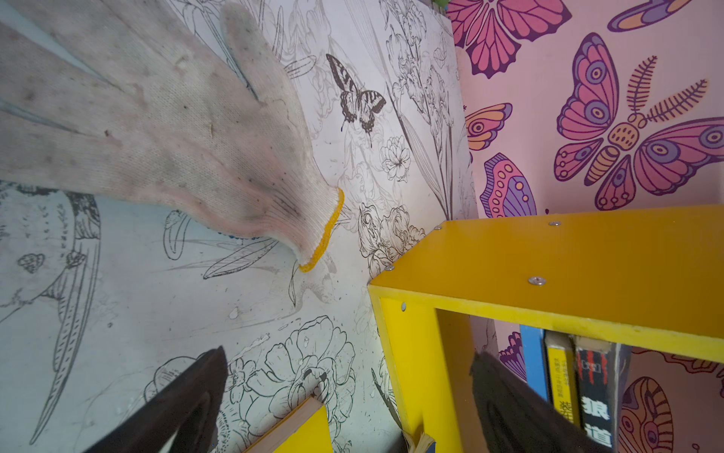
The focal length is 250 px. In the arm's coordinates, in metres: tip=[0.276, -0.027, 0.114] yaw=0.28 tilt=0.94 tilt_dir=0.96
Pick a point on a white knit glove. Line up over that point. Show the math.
White knit glove: pixel (156, 128)
Going straight down, the gripper lands at: (233, 312)
Offset right in the picture ~ -0.046 m
Offset up in the picture ~ 0.100 m
Picture right, in the arm's axes = (cos(yaw), sin(yaw)) = (cos(0.28), sin(0.28)) = (0.961, 0.276)
Picture up, in the arm's axes = (-sin(yaw), cos(yaw)) = (-0.276, 0.961)
Move = offset right * picture right + offset up * picture up = -0.046 * (0.961, 0.276) + 0.100 * (-0.276, 0.961) = (-0.072, 0.083) m
New position = tip + move = (0.276, -0.027) + (-0.072, 0.083) = (0.204, 0.056) m
Distance to move = sqrt((-0.072)**2 + 0.083**2) = 0.110 m
Lined up already (within 0.02 m)? 0.110 >= 0.02, so no
